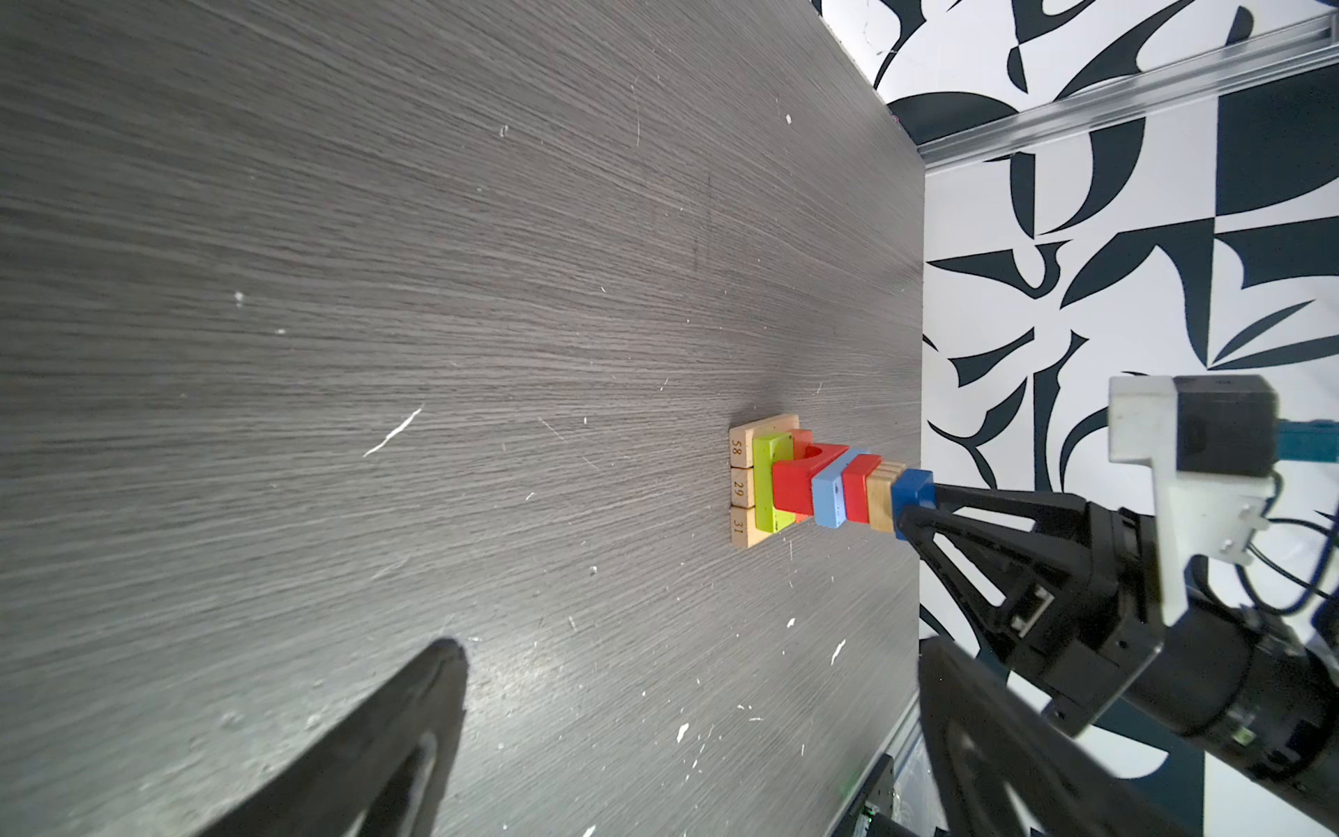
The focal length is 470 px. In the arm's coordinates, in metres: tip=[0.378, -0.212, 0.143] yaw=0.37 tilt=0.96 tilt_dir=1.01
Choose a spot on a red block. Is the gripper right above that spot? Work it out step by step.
Red block: pixel (862, 466)
Where the gripper would land: (431, 554)
Offset right in the picture ≈ 0.212 m
Offset up in the picture ≈ 0.021 m
Picture right, in the arm's axes = (cos(yaw), sin(yaw)) = (cos(0.37), sin(0.37)) = (0.932, 0.362)
Picture up, in the arm's axes = (-sin(yaw), cos(yaw)) = (-0.362, 0.932)
Move = offset right * picture right + offset up * picture up = 0.212 * (0.932, 0.362) + 0.021 * (-0.362, 0.932) = (0.190, 0.096) m
New position = tip + move = (0.378, -0.212) + (0.190, 0.096) = (0.568, -0.116) m
Length of the move = sqrt(0.190^2 + 0.096^2) = 0.213 m
Lined up (within 0.02 m)? 0.213 >= 0.02, so no
